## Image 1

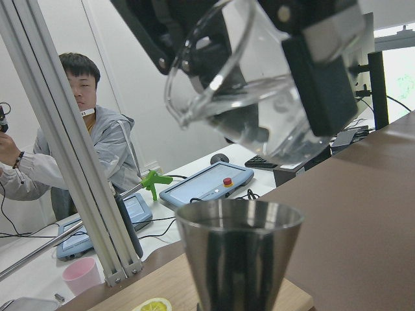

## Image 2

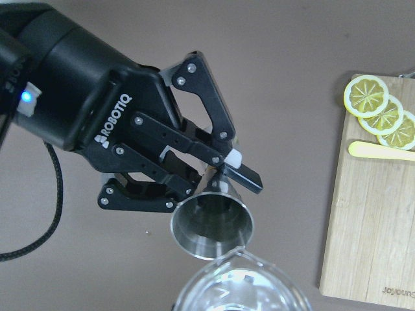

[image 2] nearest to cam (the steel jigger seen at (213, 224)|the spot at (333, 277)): the steel jigger seen at (213, 224)
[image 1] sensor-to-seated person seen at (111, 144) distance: 1249 mm
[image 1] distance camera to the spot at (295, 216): 199 mm
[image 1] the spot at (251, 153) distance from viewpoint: 1317 mm
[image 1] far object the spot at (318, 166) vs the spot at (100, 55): the spot at (100, 55)
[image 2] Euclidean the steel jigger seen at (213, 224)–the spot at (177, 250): 316 mm
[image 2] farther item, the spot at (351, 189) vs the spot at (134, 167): the spot at (351, 189)
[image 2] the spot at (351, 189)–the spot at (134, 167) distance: 349 mm
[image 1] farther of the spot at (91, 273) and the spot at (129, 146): the spot at (129, 146)
